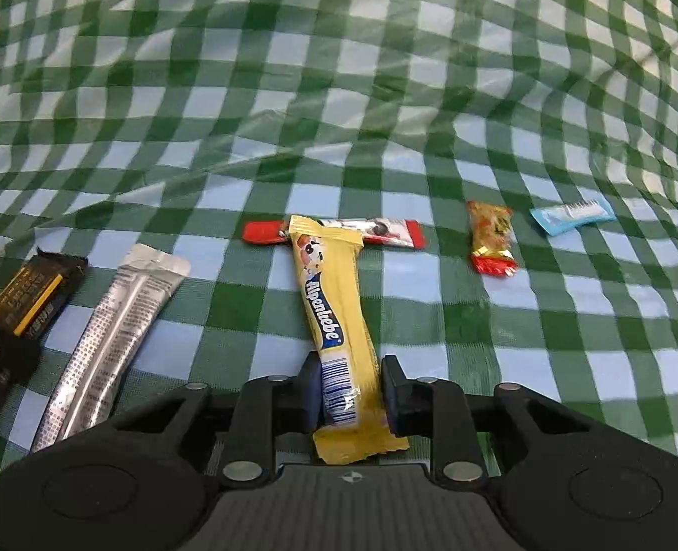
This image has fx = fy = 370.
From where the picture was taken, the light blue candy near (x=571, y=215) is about 24.5 centimetres away.
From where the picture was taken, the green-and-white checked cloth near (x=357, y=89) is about 27.6 centimetres away.
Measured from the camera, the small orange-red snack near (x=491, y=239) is 20.9 centimetres away.
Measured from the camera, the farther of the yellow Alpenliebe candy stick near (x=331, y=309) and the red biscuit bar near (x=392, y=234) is the red biscuit bar.
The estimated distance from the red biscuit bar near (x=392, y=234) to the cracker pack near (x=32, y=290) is 21.2 centimetres.
